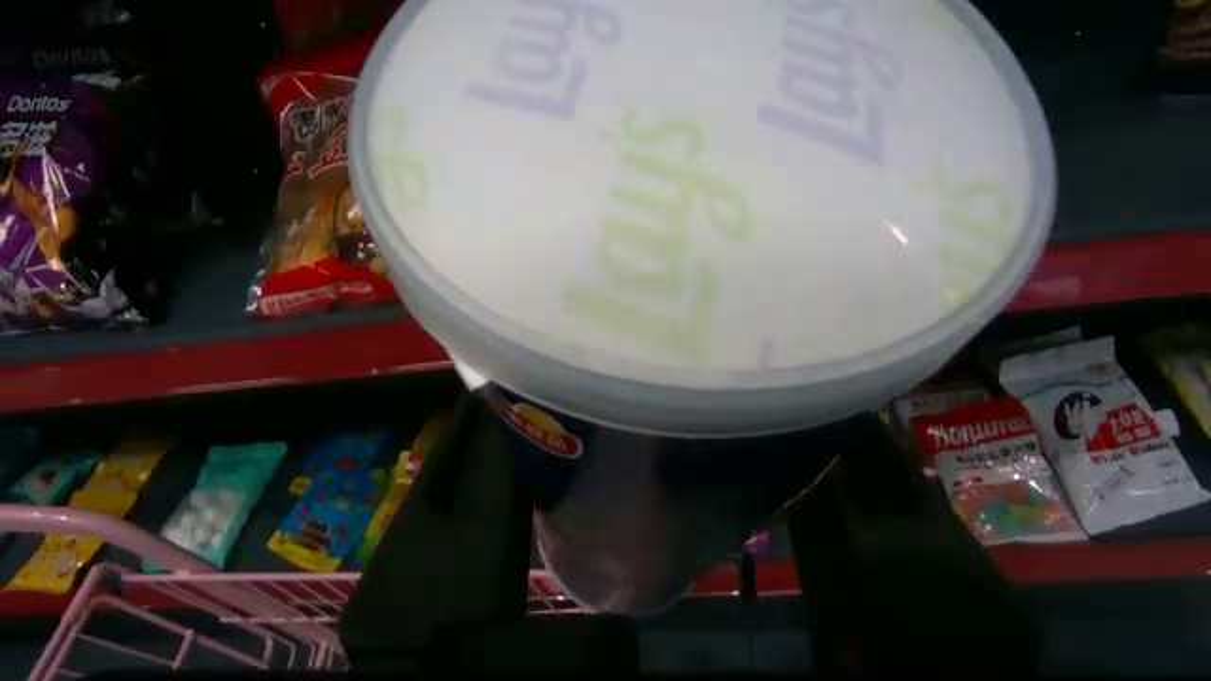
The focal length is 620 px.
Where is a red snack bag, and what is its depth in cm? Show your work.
Location: (977, 441)
Opposite edges: (963, 407), (1023, 539)
Apparent size = √((1023 − 963)² + (539 − 407)²) = 145 px
Physical size ≈ 16.0 cm
Depth = focal length × physical size / apparent size = 620 × 16.0 / 145 = 68.4 cm
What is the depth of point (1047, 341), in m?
0.790
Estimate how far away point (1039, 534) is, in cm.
66.8
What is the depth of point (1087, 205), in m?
0.419
